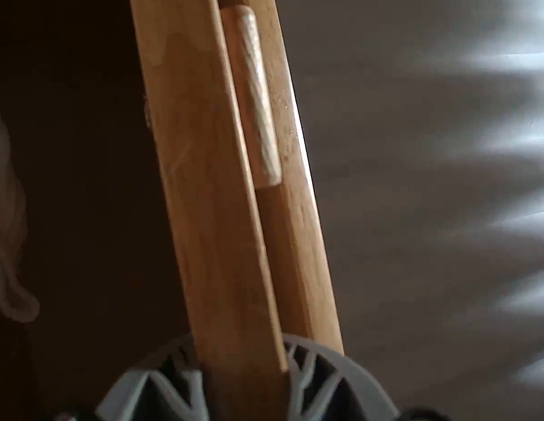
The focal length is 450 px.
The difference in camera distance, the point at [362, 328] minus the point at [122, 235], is 675 mm.
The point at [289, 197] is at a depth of 164 mm.
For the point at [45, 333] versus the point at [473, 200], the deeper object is the point at [473, 200].
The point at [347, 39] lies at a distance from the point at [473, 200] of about 563 mm.
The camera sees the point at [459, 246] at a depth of 1226 mm.
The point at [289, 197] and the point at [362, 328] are 1006 mm apart.
